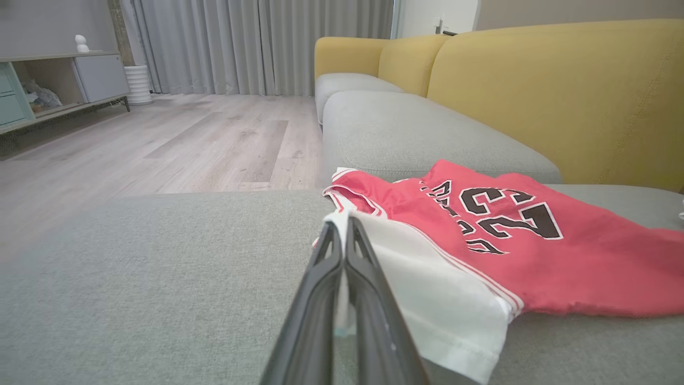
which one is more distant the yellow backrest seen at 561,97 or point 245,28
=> Point 245,28
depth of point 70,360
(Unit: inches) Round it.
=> About 6 in
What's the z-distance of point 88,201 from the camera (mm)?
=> About 985 mm
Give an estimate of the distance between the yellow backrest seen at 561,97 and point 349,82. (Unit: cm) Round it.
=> About 138 cm
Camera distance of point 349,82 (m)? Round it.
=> About 1.82 m
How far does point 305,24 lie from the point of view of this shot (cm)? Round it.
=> About 298 cm
